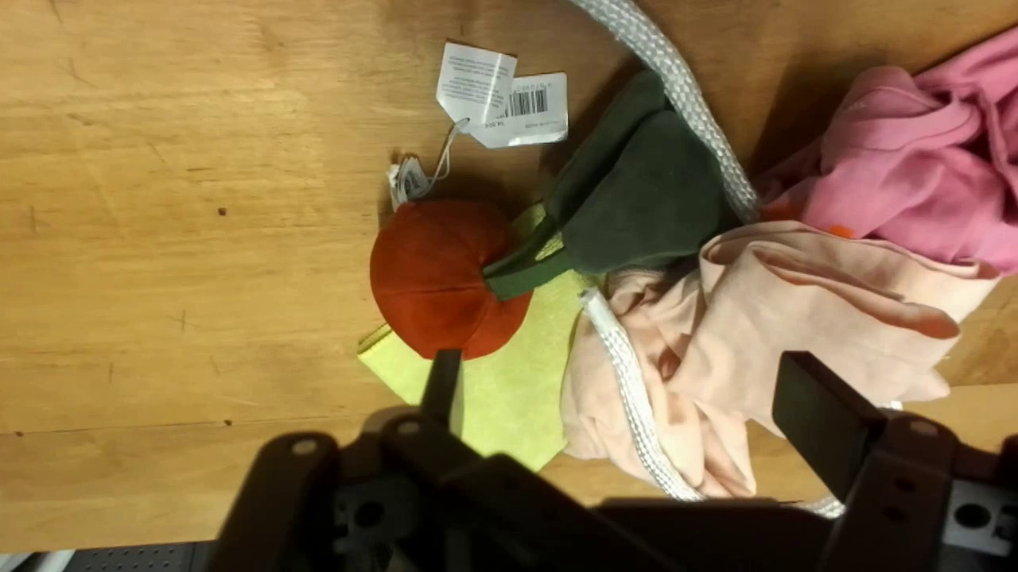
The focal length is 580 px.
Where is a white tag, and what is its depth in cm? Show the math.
Position in the image: (531, 124)
Endpoints: (514, 78), (521, 145)
Apparent size = sqrt((521 - 514)**2 + (145 - 78)**2) = 67 px
Real size ~ 3.1 cm
Depth = focal length * real size / apparent size = 580 * 3.1 / 67 = 26.8 cm
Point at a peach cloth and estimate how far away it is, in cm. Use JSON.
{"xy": [797, 288], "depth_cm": 23.2}
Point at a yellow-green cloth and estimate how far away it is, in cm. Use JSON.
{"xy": [510, 378], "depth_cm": 34.6}
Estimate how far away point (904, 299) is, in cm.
24.4
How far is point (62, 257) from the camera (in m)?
0.307
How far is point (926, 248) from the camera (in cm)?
25.4
